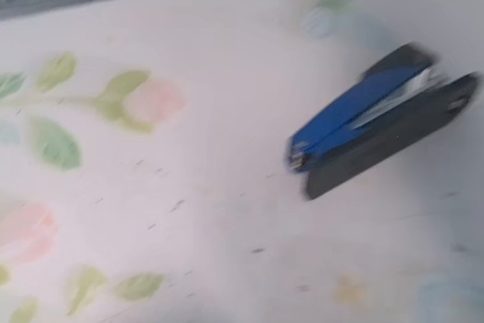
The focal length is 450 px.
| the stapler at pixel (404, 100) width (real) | 5.5 cm. |
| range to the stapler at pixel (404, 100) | 31.8 cm. |
